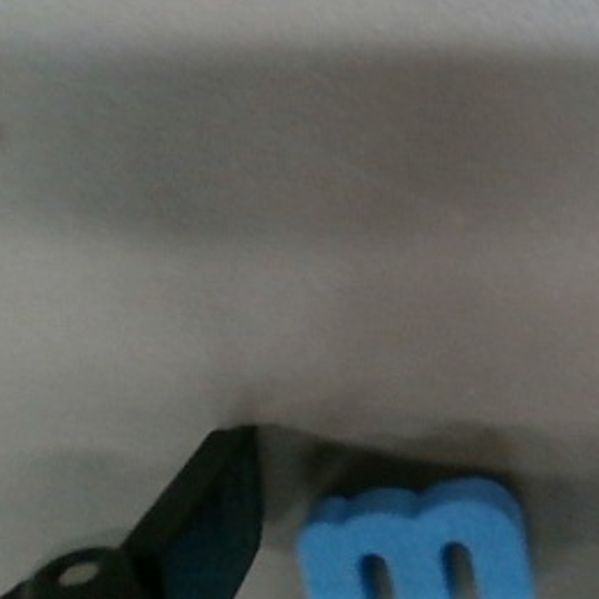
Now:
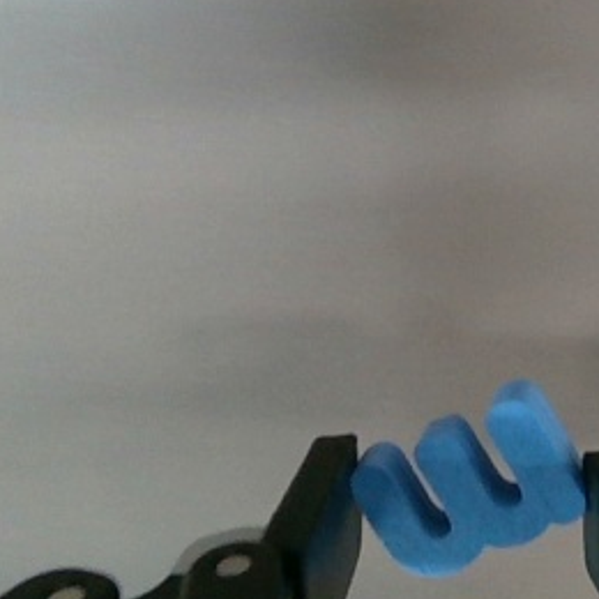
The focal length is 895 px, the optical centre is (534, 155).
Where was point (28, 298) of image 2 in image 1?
out of view
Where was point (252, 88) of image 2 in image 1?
out of view
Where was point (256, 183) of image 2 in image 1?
out of view
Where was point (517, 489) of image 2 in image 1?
moved
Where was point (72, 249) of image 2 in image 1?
out of view
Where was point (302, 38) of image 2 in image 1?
out of view
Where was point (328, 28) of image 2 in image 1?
out of view
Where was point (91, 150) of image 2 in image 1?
out of view
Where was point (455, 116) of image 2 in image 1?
out of view
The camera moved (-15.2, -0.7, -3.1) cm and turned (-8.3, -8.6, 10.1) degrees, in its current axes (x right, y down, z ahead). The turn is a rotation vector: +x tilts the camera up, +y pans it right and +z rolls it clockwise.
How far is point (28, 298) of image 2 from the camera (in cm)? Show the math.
Same point in image 1: out of view, so can't triangulate
Depth by eye: about 22.6 cm
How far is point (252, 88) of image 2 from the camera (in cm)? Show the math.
Same point in image 1: out of view, so can't triangulate
Depth by eye: about 20.2 cm
